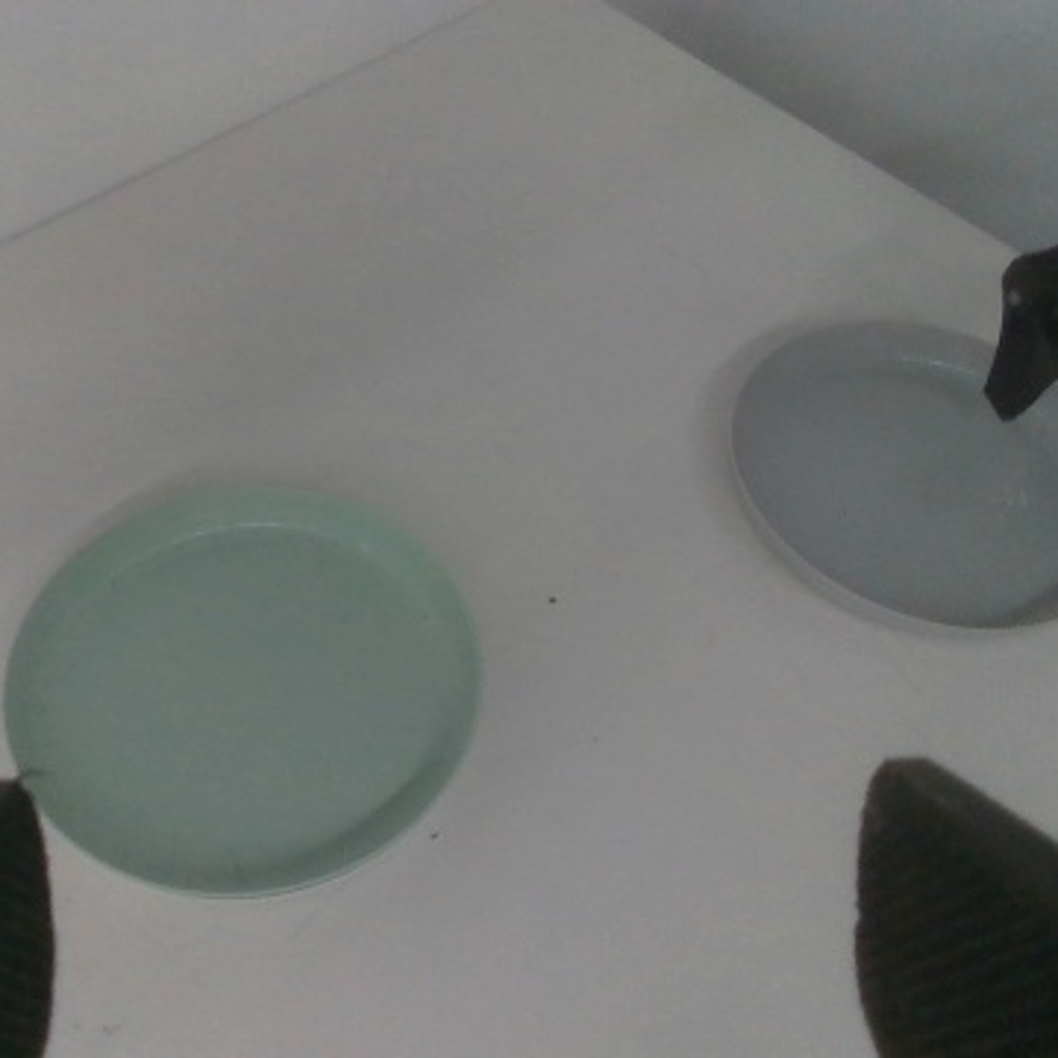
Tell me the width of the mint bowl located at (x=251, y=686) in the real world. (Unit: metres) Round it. 0.19 metres
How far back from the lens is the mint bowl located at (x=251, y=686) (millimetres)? That's 546 millimetres.
